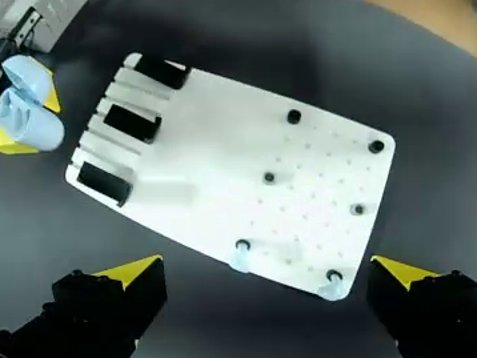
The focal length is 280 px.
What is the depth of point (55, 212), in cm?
23.0
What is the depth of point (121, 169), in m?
0.24
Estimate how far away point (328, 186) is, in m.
0.24
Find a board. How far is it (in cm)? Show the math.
Pixel: (253, 180)
Endpoints: (201, 252), (259, 89)
Size in the image = √((259 - 201)² + (252 - 89)²) = 173 px
True size ≈ 15.7 cm
Depth = focal length × true size / size in the image = 280 × 15.7 / 173 = 25.4 cm
